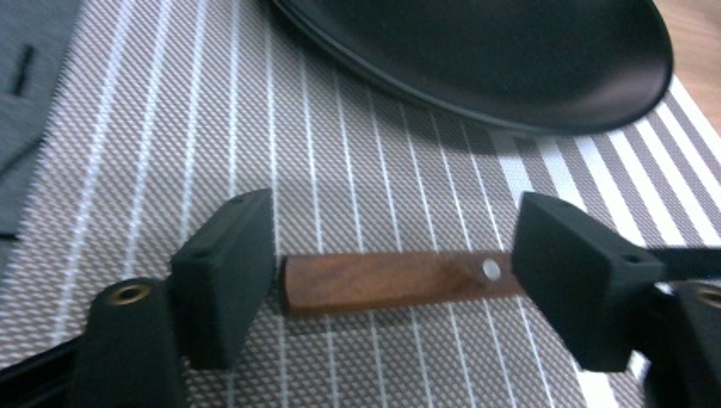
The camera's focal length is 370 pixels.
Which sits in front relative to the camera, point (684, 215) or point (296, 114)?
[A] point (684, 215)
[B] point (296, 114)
B

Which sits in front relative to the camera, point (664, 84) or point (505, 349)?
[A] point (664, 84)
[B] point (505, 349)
B

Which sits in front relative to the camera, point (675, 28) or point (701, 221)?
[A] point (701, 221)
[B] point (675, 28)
A

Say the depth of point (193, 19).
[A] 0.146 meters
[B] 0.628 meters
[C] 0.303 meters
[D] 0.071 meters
A

